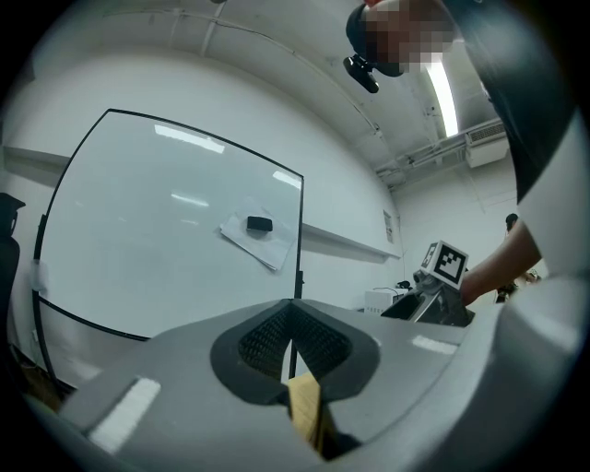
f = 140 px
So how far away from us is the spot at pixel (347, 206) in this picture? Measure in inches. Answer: The camera is 55.6 inches from the spot at pixel (347, 206).
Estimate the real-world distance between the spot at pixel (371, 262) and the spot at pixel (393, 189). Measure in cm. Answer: My estimate is 212.0 centimetres.
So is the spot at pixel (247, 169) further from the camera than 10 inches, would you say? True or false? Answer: true
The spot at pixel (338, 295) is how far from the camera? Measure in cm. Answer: Roughly 129.4 centimetres.
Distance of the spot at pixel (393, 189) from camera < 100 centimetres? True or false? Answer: false
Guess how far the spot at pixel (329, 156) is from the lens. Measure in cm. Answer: About 144.7 centimetres.
